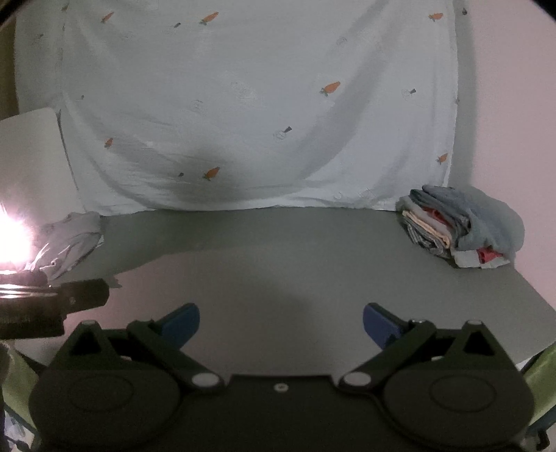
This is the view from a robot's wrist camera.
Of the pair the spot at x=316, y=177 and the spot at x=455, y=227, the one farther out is the spot at x=316, y=177.
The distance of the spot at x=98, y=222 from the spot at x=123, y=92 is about 0.486 m.
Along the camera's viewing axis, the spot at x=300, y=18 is 0.605 m out.
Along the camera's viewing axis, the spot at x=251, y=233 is 0.773 m out.
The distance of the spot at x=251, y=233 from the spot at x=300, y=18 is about 0.709 m.
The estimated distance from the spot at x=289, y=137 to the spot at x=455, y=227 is 0.559 m.
